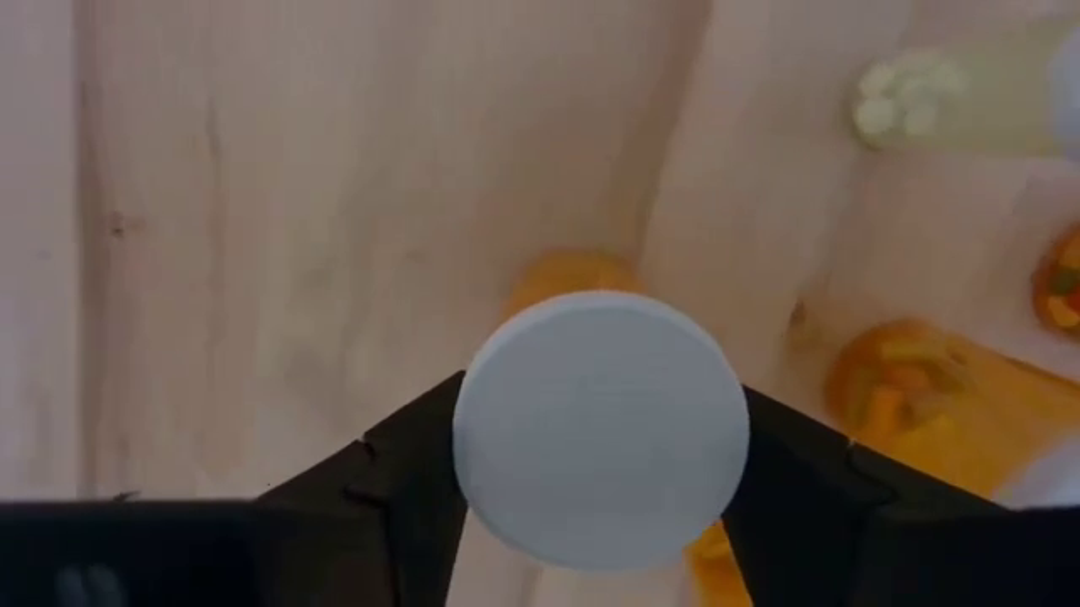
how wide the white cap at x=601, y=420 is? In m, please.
approximately 0.043 m
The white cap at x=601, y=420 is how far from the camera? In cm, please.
approximately 7.9 cm
